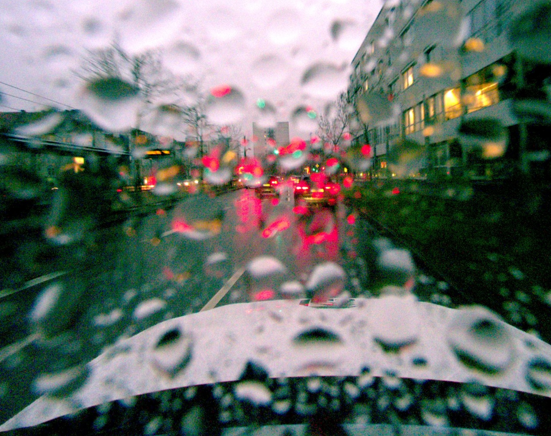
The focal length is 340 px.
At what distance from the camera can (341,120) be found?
30528 millimetres

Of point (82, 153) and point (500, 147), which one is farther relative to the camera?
point (500, 147)

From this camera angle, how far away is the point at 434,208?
9746 mm

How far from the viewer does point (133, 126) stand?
17.6 meters

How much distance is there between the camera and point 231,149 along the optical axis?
4357 cm

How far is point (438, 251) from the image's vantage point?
5.63m

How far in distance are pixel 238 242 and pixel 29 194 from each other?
5936mm

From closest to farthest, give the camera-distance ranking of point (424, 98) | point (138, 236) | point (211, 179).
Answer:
point (138, 236)
point (424, 98)
point (211, 179)

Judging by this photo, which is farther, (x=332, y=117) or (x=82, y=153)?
(x=332, y=117)

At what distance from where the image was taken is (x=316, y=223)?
43.8 ft

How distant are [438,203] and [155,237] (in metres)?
8.62

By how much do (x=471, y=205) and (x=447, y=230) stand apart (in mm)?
3398

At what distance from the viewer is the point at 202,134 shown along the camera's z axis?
99.0 ft

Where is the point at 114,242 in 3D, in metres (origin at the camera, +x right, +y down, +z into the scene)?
(-3.74, 0.51, 8.90)

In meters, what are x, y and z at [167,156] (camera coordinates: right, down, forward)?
(-6.53, -3.80, 21.86)

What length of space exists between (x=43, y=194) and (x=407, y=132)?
27.7m

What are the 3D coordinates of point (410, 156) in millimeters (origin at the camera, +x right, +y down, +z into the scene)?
(12605, -5517, 29734)

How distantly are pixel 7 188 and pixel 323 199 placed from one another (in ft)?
30.7

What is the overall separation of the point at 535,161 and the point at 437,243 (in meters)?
14.9

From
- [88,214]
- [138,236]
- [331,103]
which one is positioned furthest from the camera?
[331,103]

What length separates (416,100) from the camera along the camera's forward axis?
84.4ft

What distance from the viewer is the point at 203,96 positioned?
18513 millimetres

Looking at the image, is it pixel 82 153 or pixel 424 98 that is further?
pixel 424 98
